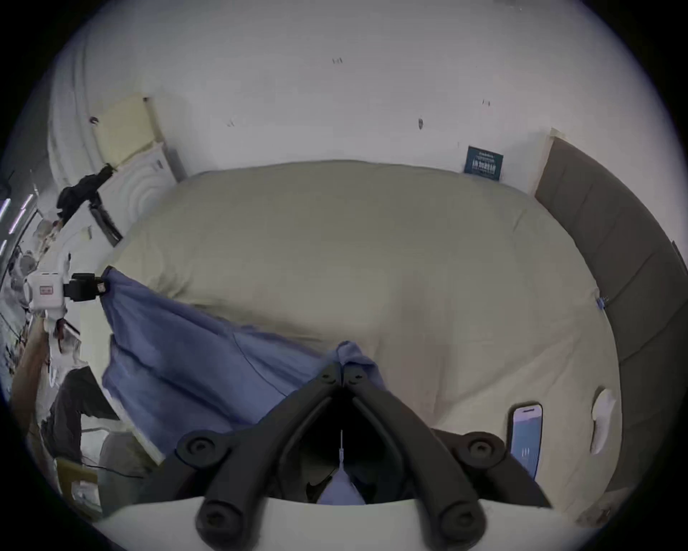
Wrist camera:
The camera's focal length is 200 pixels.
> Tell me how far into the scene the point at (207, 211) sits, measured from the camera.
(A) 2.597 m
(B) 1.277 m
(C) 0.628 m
(C) 0.628 m
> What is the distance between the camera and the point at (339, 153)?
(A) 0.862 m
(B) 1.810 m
(A) 0.862 m
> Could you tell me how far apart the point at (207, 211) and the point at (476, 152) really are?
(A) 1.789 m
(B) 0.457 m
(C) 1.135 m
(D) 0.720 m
(C) 1.135 m
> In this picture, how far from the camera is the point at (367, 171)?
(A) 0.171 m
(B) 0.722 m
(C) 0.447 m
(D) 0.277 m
(B) 0.722 m
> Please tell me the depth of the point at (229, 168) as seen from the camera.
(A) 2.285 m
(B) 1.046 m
(B) 1.046 m
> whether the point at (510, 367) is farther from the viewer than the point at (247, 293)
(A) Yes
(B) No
(B) No
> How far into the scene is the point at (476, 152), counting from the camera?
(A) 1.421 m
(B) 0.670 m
(B) 0.670 m
